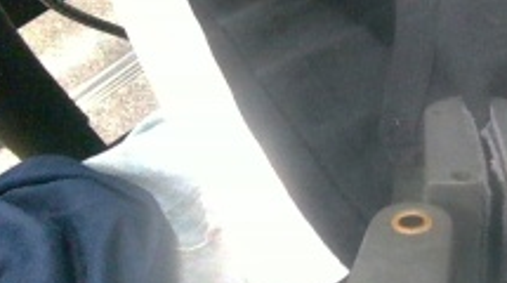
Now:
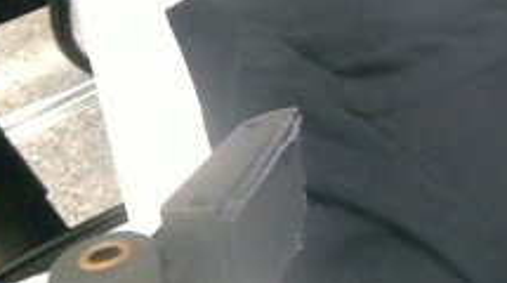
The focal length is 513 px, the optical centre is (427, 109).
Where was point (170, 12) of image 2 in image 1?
out of view
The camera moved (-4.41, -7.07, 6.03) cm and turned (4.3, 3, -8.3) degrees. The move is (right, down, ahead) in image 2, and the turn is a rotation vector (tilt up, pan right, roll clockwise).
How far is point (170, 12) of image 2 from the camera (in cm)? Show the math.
Same point in image 1: out of view, so can't triangulate
Estimated depth ≈ 24.1 cm
